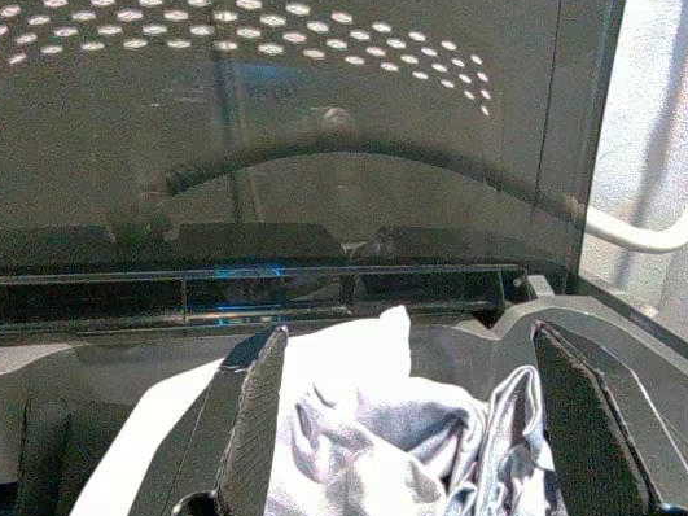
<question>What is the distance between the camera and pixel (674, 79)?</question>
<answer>Maybe 616 millimetres.</answer>
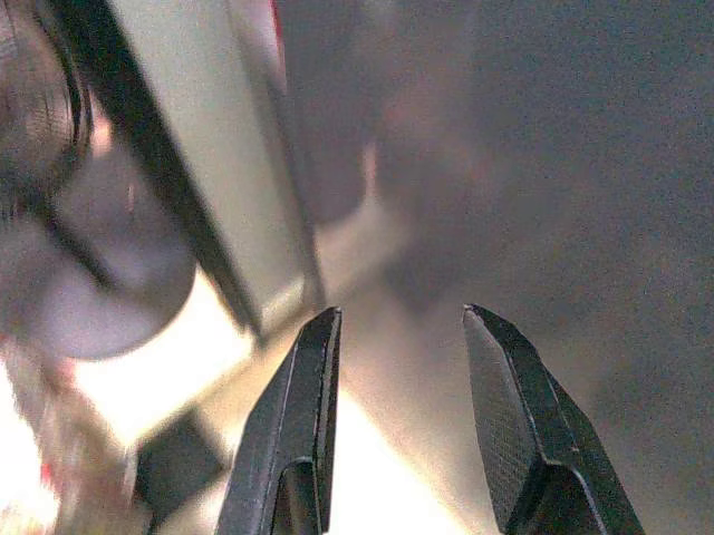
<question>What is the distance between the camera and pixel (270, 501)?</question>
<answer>Maybe 62 millimetres.</answer>
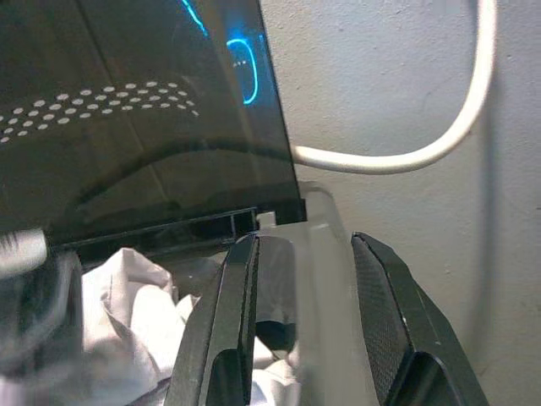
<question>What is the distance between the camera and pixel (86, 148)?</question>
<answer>Maybe 344 millimetres.</answer>
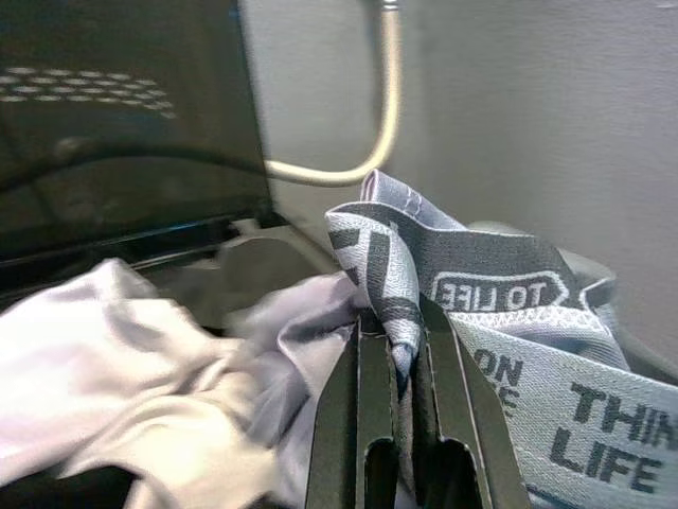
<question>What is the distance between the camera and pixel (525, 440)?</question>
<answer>Maybe 94 millimetres.</answer>
